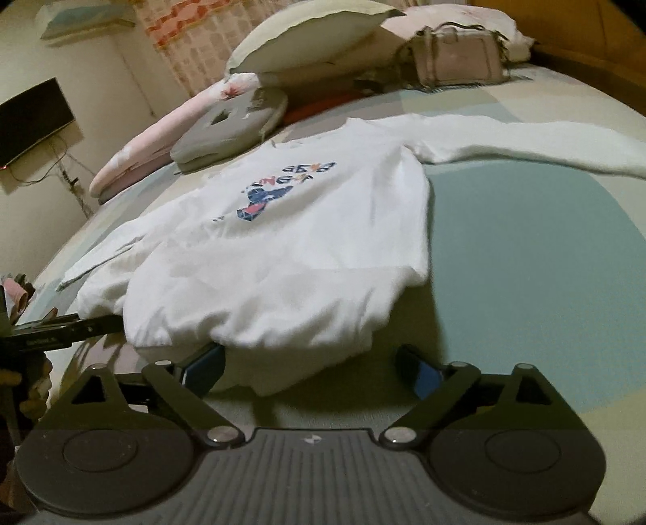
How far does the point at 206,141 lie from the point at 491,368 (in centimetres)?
70.3

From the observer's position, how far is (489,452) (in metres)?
0.046

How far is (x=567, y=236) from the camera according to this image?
15.0cm

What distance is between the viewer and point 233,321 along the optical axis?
0.438 ft

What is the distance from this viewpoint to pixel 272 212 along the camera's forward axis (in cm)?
25.4

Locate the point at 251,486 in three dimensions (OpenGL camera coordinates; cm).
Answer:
(-1.1, -3.7, -4.3)

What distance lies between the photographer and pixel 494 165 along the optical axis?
0.239m

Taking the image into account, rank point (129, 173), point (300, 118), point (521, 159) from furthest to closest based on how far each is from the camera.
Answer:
point (129, 173)
point (300, 118)
point (521, 159)

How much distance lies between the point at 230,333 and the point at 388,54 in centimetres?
80.1

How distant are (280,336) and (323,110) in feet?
2.244

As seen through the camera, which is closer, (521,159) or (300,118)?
(521,159)

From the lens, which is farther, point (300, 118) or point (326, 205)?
point (300, 118)

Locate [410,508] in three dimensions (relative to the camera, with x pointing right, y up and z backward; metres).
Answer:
(0.016, -0.038, -0.037)

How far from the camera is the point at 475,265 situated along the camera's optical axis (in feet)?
0.562

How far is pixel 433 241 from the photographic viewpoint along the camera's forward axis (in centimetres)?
20.1

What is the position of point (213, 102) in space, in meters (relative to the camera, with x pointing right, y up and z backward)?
(-0.310, 0.550, -0.795)

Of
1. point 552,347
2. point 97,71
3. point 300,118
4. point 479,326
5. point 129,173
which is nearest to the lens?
point 552,347

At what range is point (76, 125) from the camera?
151.4 cm

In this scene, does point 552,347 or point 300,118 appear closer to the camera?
point 552,347

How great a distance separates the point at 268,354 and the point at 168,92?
3.155 metres

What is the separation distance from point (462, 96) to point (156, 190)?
78.5 cm

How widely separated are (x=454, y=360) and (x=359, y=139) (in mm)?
343

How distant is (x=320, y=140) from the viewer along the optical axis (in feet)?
1.460
